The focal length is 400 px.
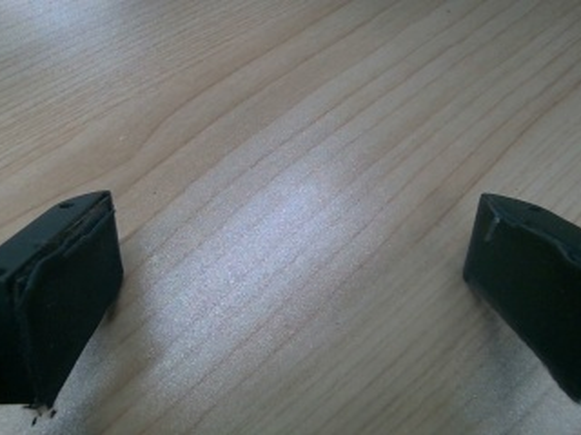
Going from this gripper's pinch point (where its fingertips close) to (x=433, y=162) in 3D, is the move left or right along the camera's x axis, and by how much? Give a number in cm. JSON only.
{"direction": "right", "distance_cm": 3.8}

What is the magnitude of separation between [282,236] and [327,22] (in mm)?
82

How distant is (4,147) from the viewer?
10.9cm

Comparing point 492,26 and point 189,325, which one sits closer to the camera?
point 189,325

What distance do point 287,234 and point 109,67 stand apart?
0.263ft

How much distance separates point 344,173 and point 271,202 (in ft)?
0.075

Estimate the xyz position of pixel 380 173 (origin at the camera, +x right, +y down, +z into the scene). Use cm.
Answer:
(2.6, -1.3, 11.4)

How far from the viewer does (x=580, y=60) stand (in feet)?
0.453

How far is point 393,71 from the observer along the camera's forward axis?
130 millimetres

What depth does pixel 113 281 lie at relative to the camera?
0.089 meters

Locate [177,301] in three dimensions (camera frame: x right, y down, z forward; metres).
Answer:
(-0.028, 0.021, 0.095)

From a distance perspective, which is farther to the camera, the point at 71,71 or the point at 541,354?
the point at 71,71

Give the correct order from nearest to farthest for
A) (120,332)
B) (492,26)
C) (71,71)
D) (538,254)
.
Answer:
(538,254)
(120,332)
(71,71)
(492,26)

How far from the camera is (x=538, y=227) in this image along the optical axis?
0.070 metres

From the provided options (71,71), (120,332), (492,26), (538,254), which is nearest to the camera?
(538,254)

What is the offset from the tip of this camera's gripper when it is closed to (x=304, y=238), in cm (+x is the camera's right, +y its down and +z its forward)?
(0.0, 0.3, -0.7)

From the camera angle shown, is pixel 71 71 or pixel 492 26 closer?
pixel 71 71

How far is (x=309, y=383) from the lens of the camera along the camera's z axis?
0.297 feet

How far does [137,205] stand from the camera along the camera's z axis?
10.5cm

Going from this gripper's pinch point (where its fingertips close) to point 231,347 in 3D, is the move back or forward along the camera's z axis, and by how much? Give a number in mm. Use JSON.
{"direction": "back", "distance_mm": 20}

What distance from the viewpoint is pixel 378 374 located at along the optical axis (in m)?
0.092

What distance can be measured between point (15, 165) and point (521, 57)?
0.538ft

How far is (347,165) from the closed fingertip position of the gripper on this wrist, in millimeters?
21

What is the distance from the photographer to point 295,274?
100mm

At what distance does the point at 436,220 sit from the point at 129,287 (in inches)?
3.25

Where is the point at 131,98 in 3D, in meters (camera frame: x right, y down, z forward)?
(-0.049, -0.037, 0.119)

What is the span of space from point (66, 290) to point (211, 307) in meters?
0.036
